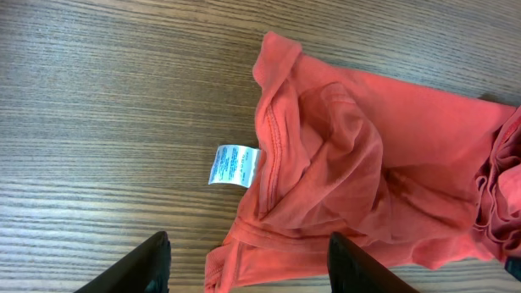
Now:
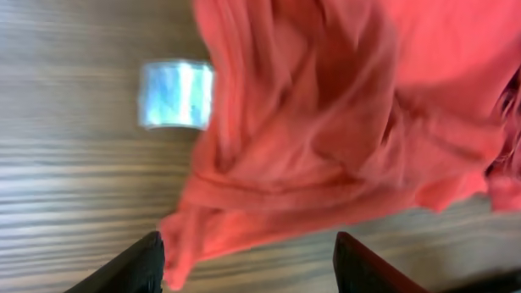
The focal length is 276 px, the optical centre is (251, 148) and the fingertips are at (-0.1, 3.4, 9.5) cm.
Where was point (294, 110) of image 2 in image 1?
[311, 182]
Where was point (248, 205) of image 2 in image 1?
[275, 245]
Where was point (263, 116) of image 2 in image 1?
[290, 184]
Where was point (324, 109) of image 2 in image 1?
[331, 183]
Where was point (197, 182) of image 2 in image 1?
[241, 224]
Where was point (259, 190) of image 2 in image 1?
[284, 234]
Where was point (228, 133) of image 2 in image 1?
[266, 193]
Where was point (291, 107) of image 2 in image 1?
[309, 180]
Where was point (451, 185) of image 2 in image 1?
[442, 248]
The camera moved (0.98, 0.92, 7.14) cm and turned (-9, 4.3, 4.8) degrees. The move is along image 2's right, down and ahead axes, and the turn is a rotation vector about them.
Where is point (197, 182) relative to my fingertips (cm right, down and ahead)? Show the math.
In image 1: (241, 224)
Lens distortion: small
Corrected for the turn = (241, 224) rotated by (9, -4.3, -4.8) degrees = (225, 181)
Parallax in x = 225 - 197 = 28 px
Pixels from centre = 225 - 251 = -26 px
Depth = (focal length * move right - pixels from centre * move ahead) / parallax = (276 * 0.98 - (-26) * 7.14) / 28 = (270.48 - (-185.64)) / 28 = 456.12 / 28 = 16.3 cm
Right of the camera = (x - centre x) * depth / focal length = (197 - 251) * 16.3 / 276 = -3.2 cm
Down from the camera = (y - centre y) * depth / focal length = (182 - 148) * 16.3 / 276 = 2.0 cm
From the fingertips = (right, down, depth) - fingertips = (-3.2, 2.0, 16.3) - (-0.1, 3.4, 9.5) = (-3.1, -1.4, 6.8) cm
Is that point where the fingertips would close? no
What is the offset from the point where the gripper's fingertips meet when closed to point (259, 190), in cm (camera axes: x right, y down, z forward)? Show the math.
In image 1: (284, 234)
Lens distortion: small
Corrected for the turn = (284, 234) rotated by (9, -4.3, -4.8) degrees = (267, 186)
Parallax in x = 267 - 259 = 8 px, too small to triangulate
Depth by eye: about 18.5 cm
Right of the camera = (x - centre x) * depth / focal length = (259 - 251) * 18.5 / 276 = 0.5 cm
Down from the camera = (y - centre y) * depth / focal length = (190 - 148) * 18.5 / 276 = 2.8 cm
From the fingertips = (right, down, depth) - fingertips = (0.5, 2.8, 18.5) - (-0.1, 3.4, 9.5) = (0.6, -0.6, 9.0) cm
Is that point where the fingertips would close? no
